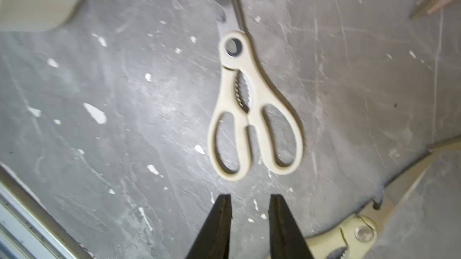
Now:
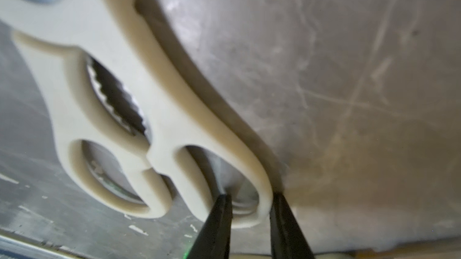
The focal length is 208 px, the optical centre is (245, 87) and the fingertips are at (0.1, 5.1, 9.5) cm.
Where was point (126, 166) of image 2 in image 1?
[237, 125]
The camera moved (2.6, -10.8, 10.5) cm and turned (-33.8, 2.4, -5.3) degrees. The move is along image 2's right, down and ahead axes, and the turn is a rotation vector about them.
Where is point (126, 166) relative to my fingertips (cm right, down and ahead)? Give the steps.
Same point in image 1: (237, 125)
Lens distortion: small
Without the rotation = (237, 125) rotated by (33.8, -2.4, 5.3) degrees = (229, -5)
Disparity in y = -5 - 166 = -171 px
Pixels from centre = -5 - 87 = -92 px
Depth = (focal length · move down - pixels from centre · move ahead) / disparity = (208 · (-10.8) - (-92) · 10.5) / (-171) = (-2246.4 - (-966)) / (-171) = -1280.4 / (-171) = 7.5 cm
Right of the camera = (x - centre x) · depth / focal length = (126 - 245) · 7.5 / 208 = -4.3 cm
Down from the camera = (y - centre y) · depth / focal length = (166 - 87) · 7.5 / 208 = 2.8 cm
From the fingertips = (right, down, depth) - fingertips = (-4.3, 2.8, 7.5) - (0.1, 5.1, 9.5) = (-4.4, -2.3, -2.0) cm
Between the fingers? no
